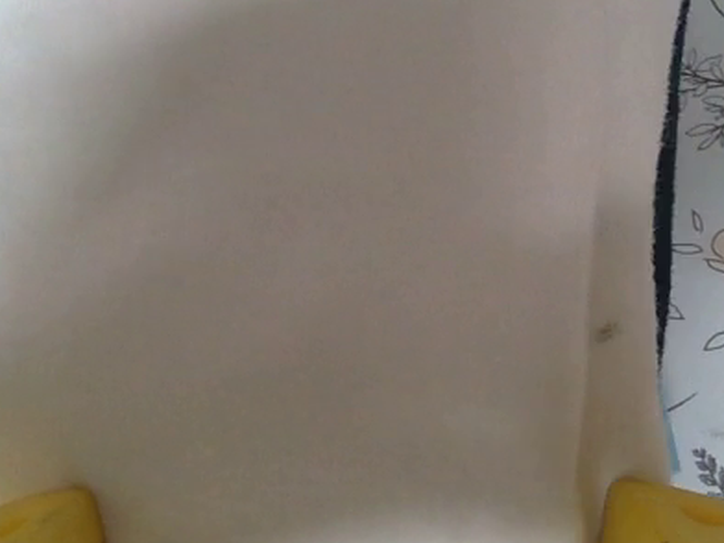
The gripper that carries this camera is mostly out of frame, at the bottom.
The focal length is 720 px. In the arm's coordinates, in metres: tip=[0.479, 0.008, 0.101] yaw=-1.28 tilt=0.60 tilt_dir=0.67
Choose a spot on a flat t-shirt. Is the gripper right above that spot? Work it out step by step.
Flat t-shirt: at (303, 172)
Going straight down, the gripper lands at: (360, 510)
Gap right in the image ≈ -0.006 m
Gap up in the image ≈ 0.046 m
Image right, in the arm's axes = (cos(yaw), sin(yaw)) = (cos(-1.28), sin(-1.28)) = (0.287, -0.958)
Image up, in the arm's axes = (-sin(yaw), cos(yaw)) = (0.958, 0.287)
Move = gap right * image right + gap up * image up = -0.006 * (0.287, -0.958) + 0.046 * (0.958, 0.287) = (0.042, 0.019) m
Target = tip + move = (0.479, 0.008) + (0.042, 0.019) = (0.521, 0.027) m
Length of the move = sqrt(0.042^2 + 0.019^2) = 0.046 m
Lined up (within 0.02 m)? 0.046 >= 0.02, so no
